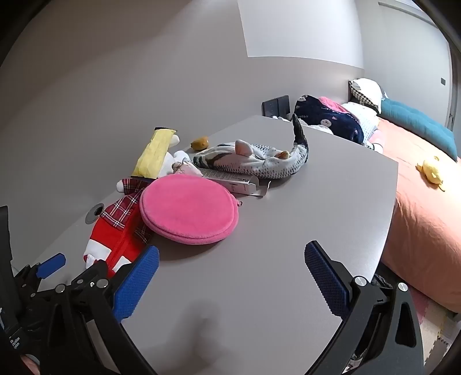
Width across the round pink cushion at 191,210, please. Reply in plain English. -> The width of the round pink cushion at 191,210 is 12.6 cm.
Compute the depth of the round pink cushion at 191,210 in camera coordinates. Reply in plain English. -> The scene depth at the round pink cushion at 191,210 is 20.8 cm.
